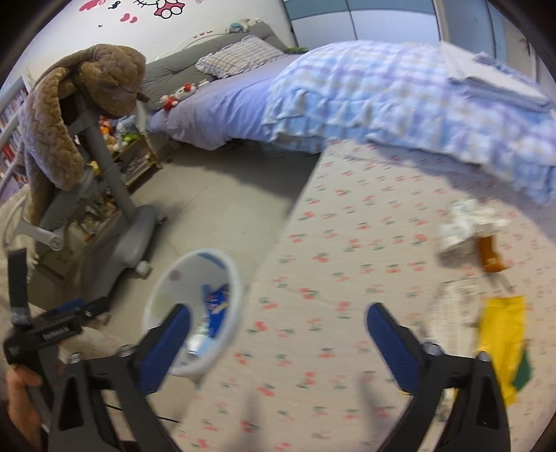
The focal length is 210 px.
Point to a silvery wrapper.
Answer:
(448, 306)

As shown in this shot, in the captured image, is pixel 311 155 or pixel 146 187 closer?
pixel 311 155

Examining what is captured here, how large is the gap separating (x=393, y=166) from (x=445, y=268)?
0.193m

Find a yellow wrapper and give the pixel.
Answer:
(500, 334)

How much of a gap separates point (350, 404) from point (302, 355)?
0.228 ft

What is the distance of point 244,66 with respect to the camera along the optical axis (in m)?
1.128

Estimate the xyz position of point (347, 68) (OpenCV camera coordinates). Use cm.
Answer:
(13.3, -34.5, 29.8)

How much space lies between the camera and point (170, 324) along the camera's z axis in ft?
0.278

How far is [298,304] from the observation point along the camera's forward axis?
8.71 inches

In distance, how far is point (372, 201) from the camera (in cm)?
27.3

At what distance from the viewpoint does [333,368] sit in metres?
0.173

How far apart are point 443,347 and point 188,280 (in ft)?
1.230

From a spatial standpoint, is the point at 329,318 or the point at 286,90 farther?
the point at 286,90

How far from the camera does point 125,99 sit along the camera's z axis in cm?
46.1

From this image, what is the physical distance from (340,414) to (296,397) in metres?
0.046

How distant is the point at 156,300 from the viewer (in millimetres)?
301

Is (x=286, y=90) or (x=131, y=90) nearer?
(x=286, y=90)

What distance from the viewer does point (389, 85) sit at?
0.257 metres

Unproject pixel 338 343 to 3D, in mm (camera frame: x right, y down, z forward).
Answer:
(57, 96, 186)
